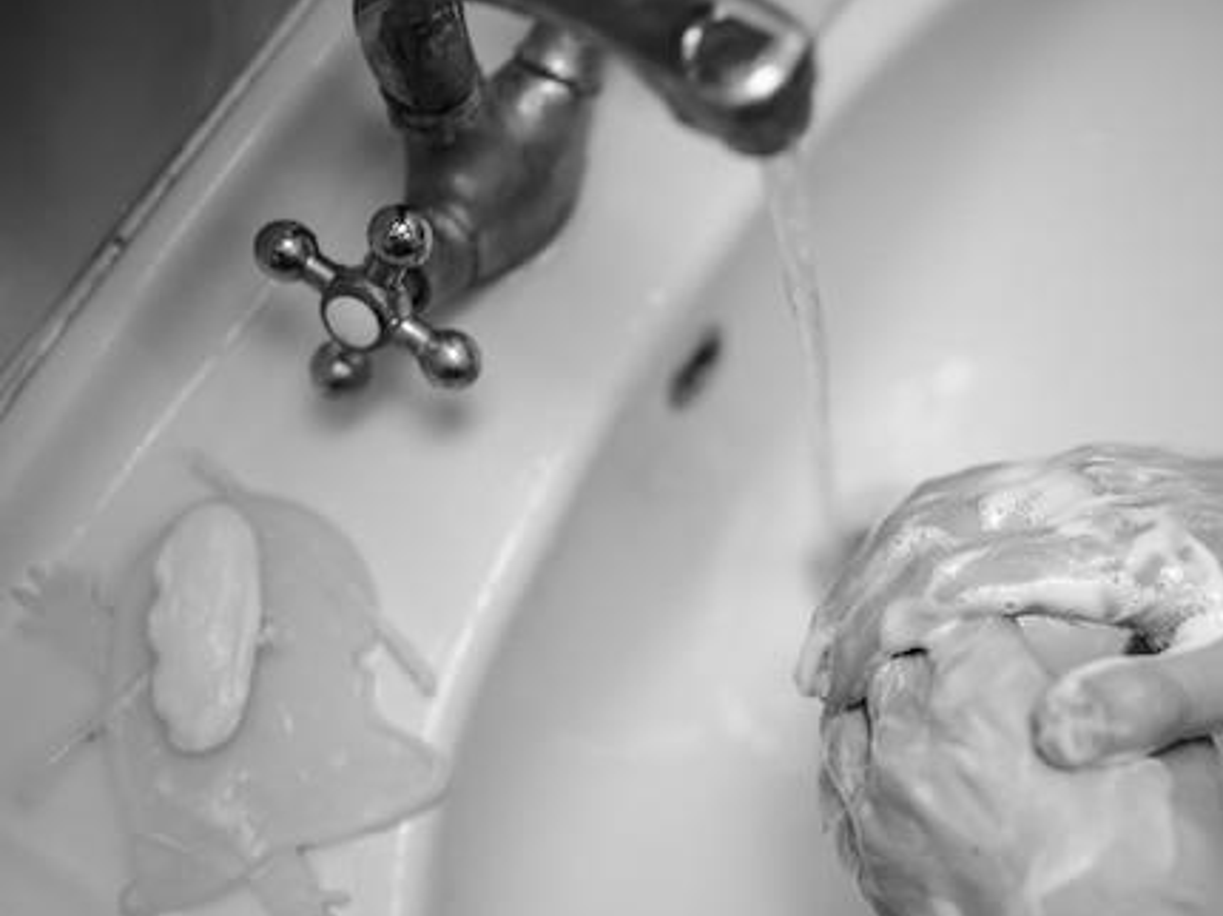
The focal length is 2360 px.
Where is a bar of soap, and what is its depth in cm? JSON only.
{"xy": [203, 627], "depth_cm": 67.0}
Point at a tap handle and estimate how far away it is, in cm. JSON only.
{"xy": [368, 300], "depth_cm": 65.8}
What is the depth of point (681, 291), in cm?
74.0
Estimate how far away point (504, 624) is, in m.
0.70
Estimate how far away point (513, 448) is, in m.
0.72
